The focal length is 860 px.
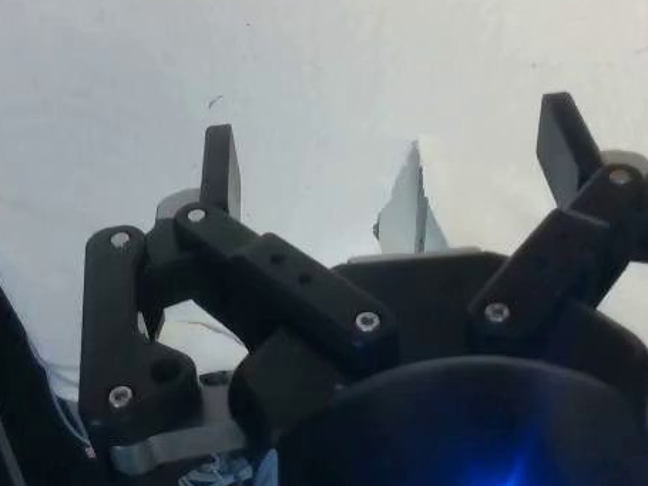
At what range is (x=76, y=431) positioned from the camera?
1059mm

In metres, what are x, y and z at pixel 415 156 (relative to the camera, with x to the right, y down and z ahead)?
(0.071, -0.068, 0.680)

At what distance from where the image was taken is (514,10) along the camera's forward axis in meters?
0.580

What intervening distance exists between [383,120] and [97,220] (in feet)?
0.849

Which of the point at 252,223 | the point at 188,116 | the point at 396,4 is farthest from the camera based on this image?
the point at 252,223

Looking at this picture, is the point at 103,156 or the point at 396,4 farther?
the point at 103,156

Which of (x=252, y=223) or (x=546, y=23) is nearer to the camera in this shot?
(x=546, y=23)

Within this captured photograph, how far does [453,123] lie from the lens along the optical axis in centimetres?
65.6

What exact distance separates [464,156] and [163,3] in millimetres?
260

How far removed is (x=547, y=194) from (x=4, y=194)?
0.441 metres

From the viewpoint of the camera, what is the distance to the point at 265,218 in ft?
2.398

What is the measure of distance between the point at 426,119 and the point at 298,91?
100 mm

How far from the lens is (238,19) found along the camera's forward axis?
57.5cm

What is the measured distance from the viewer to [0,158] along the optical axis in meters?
0.667

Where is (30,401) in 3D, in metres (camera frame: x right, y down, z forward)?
(-0.386, 0.208, 1.127)

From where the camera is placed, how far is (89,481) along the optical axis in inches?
42.53

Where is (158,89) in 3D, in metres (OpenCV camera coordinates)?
(-0.119, -0.111, 0.618)

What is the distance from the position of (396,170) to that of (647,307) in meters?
0.322

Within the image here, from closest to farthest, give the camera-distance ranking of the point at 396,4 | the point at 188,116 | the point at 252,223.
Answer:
the point at 396,4 → the point at 188,116 → the point at 252,223

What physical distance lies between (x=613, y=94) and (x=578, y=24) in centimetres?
7.4

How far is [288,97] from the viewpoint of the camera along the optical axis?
2.064 ft

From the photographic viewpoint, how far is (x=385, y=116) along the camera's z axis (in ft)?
2.121

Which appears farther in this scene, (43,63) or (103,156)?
(103,156)
